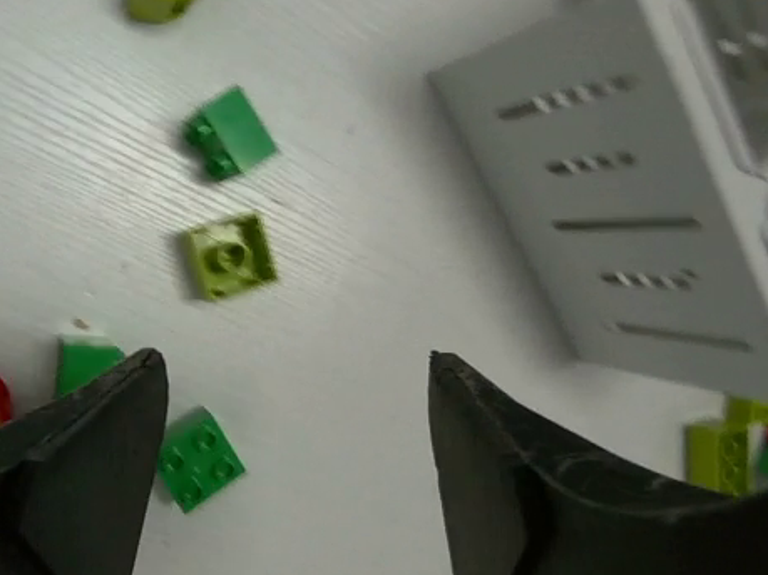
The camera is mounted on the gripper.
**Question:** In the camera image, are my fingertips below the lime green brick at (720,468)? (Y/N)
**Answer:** N.

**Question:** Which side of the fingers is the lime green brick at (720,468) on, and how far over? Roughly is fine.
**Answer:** Right by 26 centimetres.

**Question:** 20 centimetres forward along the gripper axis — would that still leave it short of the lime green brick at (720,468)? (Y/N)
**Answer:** N.

